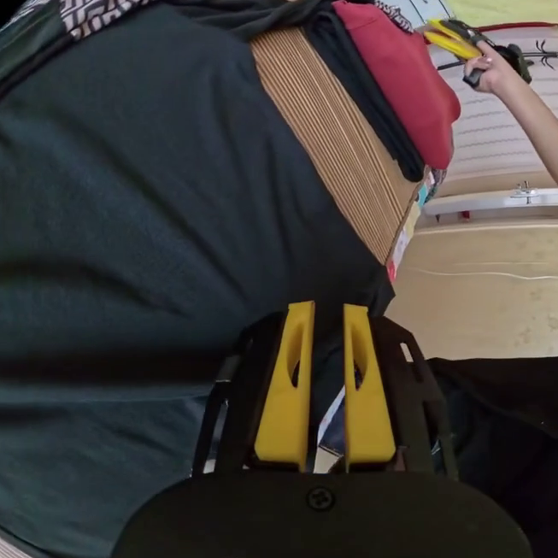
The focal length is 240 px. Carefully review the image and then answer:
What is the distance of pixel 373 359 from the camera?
0.272 ft

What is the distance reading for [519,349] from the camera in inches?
26.96

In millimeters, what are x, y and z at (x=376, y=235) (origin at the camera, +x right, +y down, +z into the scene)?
(113, -54, 270)

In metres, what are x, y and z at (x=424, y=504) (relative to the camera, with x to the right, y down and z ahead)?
(0.030, 0.050, 0.031)

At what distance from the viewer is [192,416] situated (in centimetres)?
12.4

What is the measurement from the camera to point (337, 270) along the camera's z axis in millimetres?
216

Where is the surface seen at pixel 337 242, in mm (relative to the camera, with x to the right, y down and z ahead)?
(52, -34, 217)

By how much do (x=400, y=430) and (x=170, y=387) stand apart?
0.370 ft

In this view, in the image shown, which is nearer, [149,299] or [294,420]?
[294,420]

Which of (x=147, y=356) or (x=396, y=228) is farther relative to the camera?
(x=396, y=228)

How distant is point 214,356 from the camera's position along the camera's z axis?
0.138 metres

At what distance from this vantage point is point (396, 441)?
5.4cm

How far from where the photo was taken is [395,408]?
6.2 cm

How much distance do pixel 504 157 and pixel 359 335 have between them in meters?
2.475

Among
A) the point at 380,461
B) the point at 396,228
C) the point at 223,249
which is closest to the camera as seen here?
the point at 380,461

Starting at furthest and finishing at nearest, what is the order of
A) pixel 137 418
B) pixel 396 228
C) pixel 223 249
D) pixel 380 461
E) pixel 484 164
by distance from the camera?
pixel 484 164
pixel 396 228
pixel 223 249
pixel 137 418
pixel 380 461

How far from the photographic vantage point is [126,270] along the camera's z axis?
0.363 feet

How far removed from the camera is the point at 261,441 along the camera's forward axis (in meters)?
0.061

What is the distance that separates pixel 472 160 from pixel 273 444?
2.528 metres

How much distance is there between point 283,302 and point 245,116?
0.456 feet

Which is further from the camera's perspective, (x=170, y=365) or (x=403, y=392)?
(x=170, y=365)

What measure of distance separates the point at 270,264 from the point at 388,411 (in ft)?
0.408
